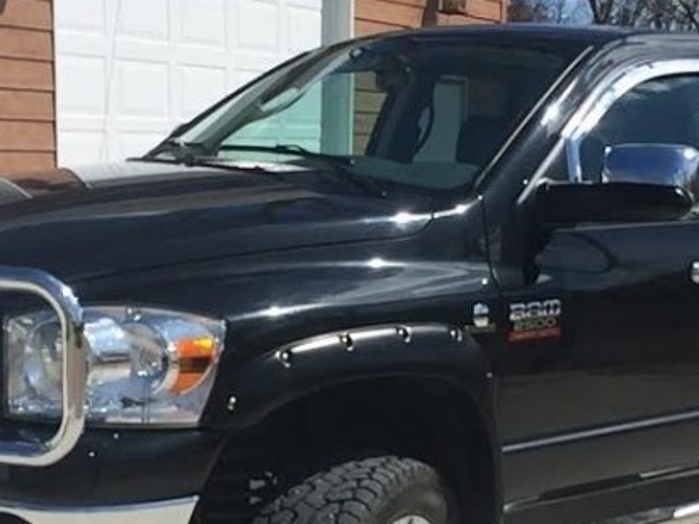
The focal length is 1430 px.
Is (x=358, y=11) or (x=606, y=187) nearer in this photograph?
(x=606, y=187)

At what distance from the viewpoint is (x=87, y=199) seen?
12.4ft

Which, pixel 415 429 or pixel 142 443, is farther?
pixel 415 429

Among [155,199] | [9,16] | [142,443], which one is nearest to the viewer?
[142,443]

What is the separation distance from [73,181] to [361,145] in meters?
0.91

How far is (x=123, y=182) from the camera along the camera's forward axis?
404 centimetres

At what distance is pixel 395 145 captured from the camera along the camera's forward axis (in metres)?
4.40

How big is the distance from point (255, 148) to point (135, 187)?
0.77 metres

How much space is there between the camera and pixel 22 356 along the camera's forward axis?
10.4 ft

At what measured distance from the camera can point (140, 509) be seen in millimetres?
3139

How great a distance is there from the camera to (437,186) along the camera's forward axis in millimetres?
4060

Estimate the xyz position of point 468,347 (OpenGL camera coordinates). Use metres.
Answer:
(0.31, -0.22, -3.74)

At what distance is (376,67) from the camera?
487 cm

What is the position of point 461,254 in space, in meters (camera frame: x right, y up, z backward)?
(0.30, 0.02, -3.83)

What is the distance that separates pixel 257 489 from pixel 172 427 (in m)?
0.49

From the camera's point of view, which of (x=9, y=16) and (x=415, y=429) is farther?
(x=9, y=16)

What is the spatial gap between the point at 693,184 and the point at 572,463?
2.99ft

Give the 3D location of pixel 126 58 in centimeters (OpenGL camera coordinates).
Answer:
(-134, 122, -885)

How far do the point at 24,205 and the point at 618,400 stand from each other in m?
1.81

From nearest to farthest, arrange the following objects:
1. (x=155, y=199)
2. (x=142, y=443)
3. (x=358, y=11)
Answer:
1. (x=142, y=443)
2. (x=155, y=199)
3. (x=358, y=11)

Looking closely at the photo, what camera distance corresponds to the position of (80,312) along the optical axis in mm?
3059

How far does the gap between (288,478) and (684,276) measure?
1.54 meters

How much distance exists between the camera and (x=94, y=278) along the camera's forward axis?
3237mm
